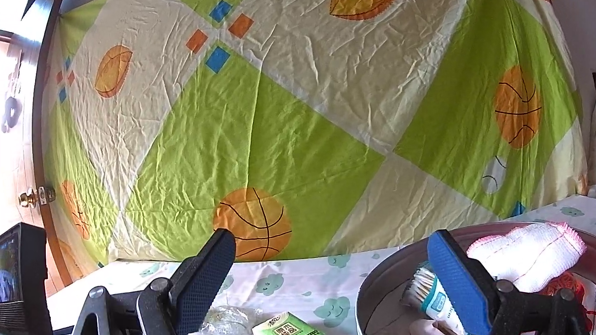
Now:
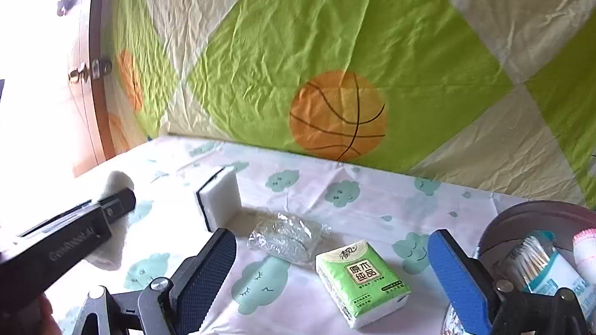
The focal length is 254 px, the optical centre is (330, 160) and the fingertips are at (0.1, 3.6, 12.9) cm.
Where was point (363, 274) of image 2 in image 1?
[287, 332]
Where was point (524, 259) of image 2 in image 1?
[416, 286]
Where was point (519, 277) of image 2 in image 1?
[416, 300]
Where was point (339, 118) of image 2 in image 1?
[251, 226]
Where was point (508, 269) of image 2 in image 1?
[408, 298]
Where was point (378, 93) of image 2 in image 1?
[276, 199]
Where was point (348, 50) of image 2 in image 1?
[244, 170]
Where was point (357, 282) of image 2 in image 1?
out of view
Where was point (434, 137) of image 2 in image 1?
[333, 220]
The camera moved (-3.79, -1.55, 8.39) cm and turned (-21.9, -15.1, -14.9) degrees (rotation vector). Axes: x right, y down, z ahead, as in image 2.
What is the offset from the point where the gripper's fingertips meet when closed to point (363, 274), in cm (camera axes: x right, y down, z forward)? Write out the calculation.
Match in image 1: (287, 332)
Lens distortion: too large to triangulate
Estimated depth ≈ 17.9 cm
Right of the camera ≈ 2.5 cm
Down from the camera ≈ 8.7 cm
Offset = (right, down, depth) − fingertips = (2.5, 8.7, 17.9) − (0.1, 3.6, 12.9) = (2.4, 5.1, 5.0) cm
Between the fingers? no
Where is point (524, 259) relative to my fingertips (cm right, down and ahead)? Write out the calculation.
Match in image 1: (416, 286)
Lens distortion: too large to triangulate
Estimated depth ≈ 15.6 cm
Right of the camera ≈ 16.4 cm
Down from the camera ≈ 8.4 cm
Offset = (right, down, depth) − fingertips = (16.4, 8.4, 15.6) − (0.1, 3.6, 12.9) = (16.3, 4.8, 2.7) cm
Between the fingers? no
